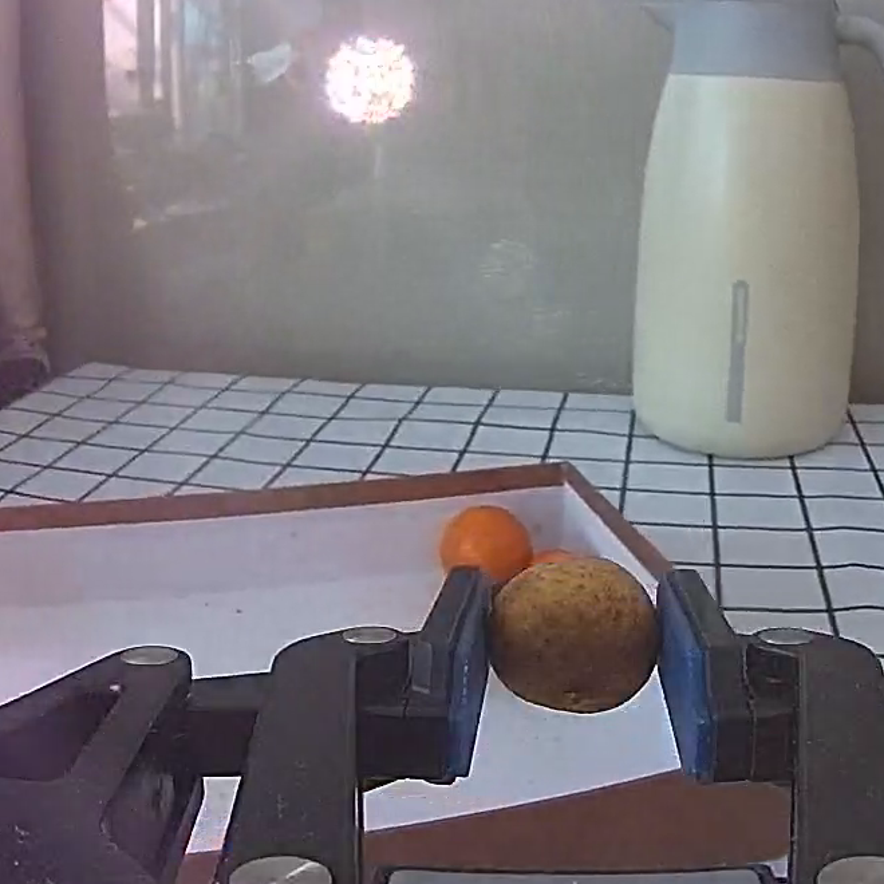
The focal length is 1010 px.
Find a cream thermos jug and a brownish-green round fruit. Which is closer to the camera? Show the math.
Cream thermos jug: at (750, 178), depth ≈ 53.5 cm
Brownish-green round fruit: at (572, 627), depth ≈ 13.7 cm
Compare the depths: 13.7 < 53.5
Closer: brownish-green round fruit
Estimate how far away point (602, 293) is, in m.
0.701
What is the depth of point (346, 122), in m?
0.693
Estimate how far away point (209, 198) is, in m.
0.717
